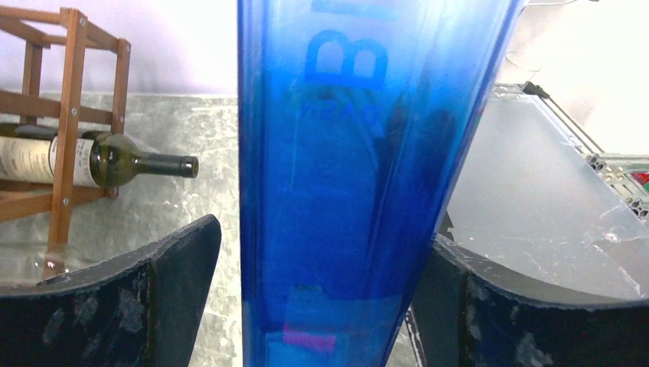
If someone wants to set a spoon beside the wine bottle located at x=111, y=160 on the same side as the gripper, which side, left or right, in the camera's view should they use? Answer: right
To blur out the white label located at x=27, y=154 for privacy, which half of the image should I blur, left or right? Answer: left
